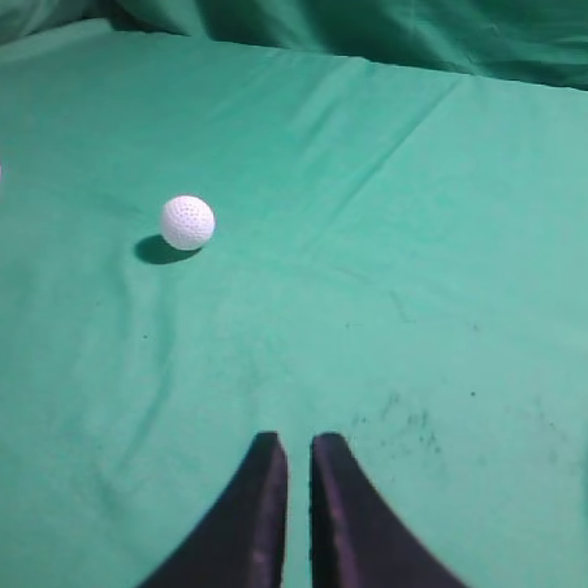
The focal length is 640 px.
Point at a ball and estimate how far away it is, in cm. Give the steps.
Location: (186, 224)
Opposite edges: (182, 250), (193, 197)
Apparent size = √((193 − 182)² + (250 − 197)²) = 54 px
Actual size ≈ 4.0 cm
Distance from the camera = focal length × actual size ÷ apparent size = 640 × 4.0 ÷ 54 = 47.4 cm
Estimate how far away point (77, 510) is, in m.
0.322
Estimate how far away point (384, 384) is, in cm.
36.7
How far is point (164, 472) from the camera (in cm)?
33.4
